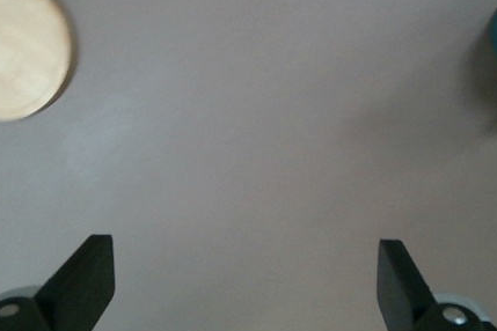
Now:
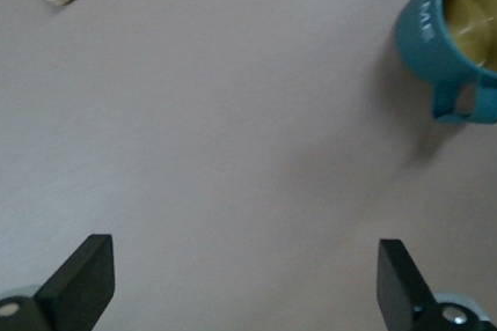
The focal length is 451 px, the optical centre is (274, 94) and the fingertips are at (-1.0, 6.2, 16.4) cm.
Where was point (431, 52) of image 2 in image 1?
out of view
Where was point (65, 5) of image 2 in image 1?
out of view
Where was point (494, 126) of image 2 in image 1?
out of view
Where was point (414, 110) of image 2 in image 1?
[494, 89]
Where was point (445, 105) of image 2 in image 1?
out of view
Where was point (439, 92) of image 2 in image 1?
out of view
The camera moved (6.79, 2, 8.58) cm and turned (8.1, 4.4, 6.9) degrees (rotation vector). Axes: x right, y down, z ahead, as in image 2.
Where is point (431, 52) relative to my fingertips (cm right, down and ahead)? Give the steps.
Match in image 1: out of view, so can't triangulate
Depth by eye ≈ 28.0 cm
Right of the camera = (x - centre x) * depth / focal length = (431 - 274) * 28.0 / 451 = 9.7 cm
Down from the camera = (y - centre y) * depth / focal length = (52 - 94) * 28.0 / 451 = -2.6 cm
Offset = (right, down, depth) - fingertips = (9.7, -2.6, 28.0) - (-1.0, 6.2, 16.4) = (10.7, -8.8, 11.6) cm
Would closing now pinch that exact spot? no
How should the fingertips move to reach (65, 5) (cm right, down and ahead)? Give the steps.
Match in image 1: out of view, so can't triangulate
Depth by eye ≈ 34.2 cm
Right of the camera ≈ -16.0 cm
Down from the camera ≈ -6.8 cm
Offset = (right, down, depth) - fingertips = (-16.0, -6.8, 34.2) - (-1.0, 6.2, 16.4) = (-15.0, -13.0, 17.8) cm
Would closing now pinch that exact spot? no
